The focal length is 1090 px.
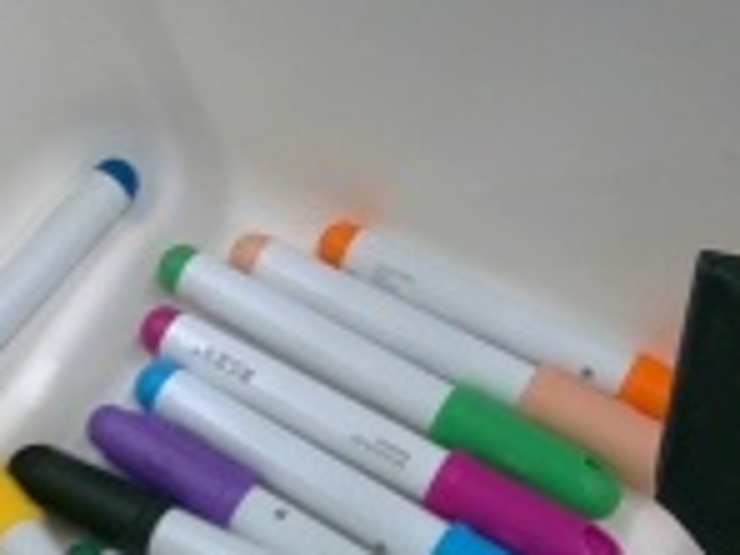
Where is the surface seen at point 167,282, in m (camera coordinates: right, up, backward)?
(-0.057, -0.001, -0.299)

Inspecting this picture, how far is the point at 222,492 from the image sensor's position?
0.846 ft

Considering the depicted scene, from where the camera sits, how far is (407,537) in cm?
25.6

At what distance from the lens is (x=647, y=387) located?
0.278 metres

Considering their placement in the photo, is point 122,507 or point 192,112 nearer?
point 122,507

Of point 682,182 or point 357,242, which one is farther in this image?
point 357,242

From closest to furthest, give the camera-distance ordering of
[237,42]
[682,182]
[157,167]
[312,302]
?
[682,182], [237,42], [312,302], [157,167]

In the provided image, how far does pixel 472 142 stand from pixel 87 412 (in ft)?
0.399

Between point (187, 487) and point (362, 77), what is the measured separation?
106 millimetres

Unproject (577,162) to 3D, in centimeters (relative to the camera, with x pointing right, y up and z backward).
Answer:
(4.4, 2.5, -25.1)

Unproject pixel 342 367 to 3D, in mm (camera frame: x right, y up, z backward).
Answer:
(-8, -23, -280)

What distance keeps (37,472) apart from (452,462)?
10.2 cm

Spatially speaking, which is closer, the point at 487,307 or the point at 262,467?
the point at 262,467

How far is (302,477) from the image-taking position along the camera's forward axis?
0.874ft

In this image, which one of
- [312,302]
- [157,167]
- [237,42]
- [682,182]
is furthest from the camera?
[157,167]

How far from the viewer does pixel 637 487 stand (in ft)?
0.902

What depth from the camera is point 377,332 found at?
0.937 ft

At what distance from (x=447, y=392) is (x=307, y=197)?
0.218ft

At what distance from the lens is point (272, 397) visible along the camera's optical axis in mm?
278

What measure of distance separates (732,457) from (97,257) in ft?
0.783

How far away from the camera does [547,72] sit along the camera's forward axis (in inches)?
9.38

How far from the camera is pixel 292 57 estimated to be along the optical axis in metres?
0.264

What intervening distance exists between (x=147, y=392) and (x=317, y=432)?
0.149 ft
